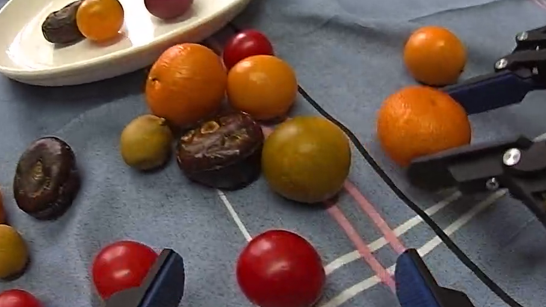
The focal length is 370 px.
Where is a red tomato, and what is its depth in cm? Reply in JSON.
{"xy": [281, 271], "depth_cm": 11.9}
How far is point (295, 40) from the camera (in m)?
0.245
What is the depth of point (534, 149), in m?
0.112
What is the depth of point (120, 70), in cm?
20.1
